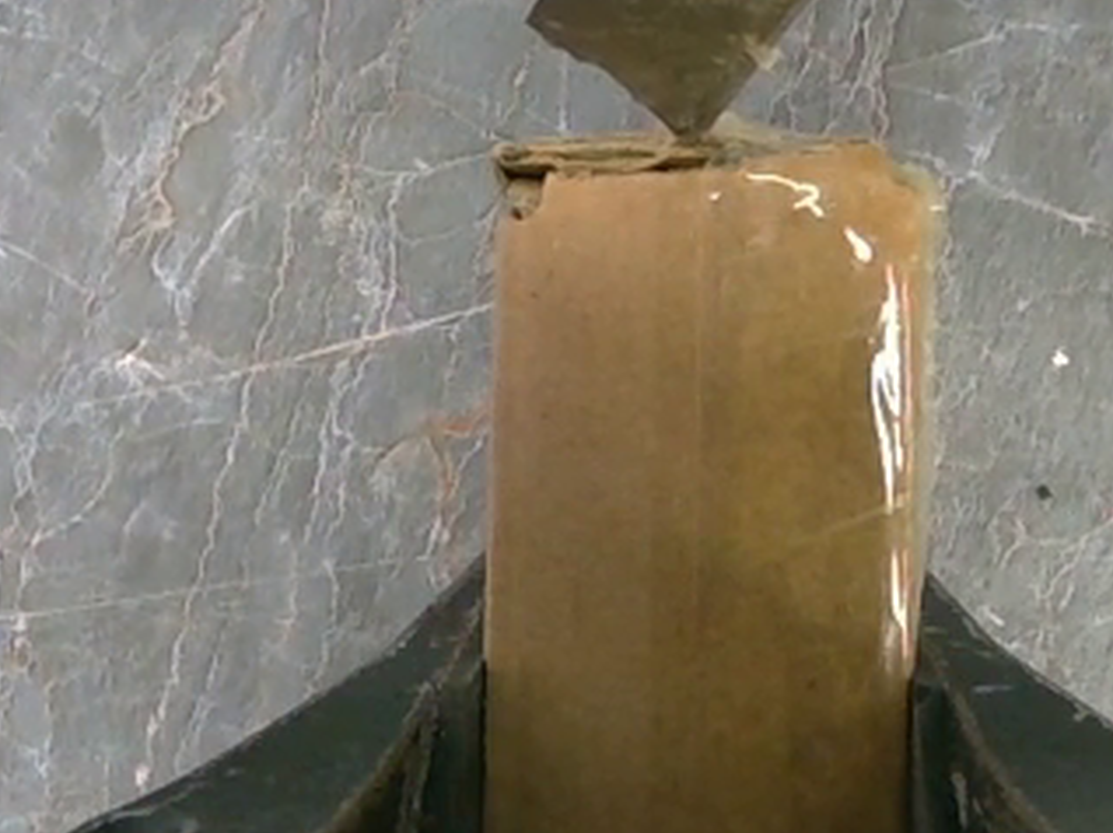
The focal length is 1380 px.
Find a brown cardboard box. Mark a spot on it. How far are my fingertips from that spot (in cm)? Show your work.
Where the fingertips would meet: pixel (696, 578), depth ≈ 14.9 cm
Brown cardboard box: pixel (715, 316), depth ≈ 10.1 cm
Ahead = object depth − fingertip depth = 10.1 − 14.9 = -4.8 cm
Right of the fingertips ≈ 0.2 cm
Down from the fingertips ≈ -2.5 cm
Straight-line distance = √(ahead² + right² + down²) = √((-4.8)² + 0.2² + (-2.5)²) = 5.4 cm
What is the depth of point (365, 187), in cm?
25.0
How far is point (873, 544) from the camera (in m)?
0.100
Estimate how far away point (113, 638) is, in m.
0.258
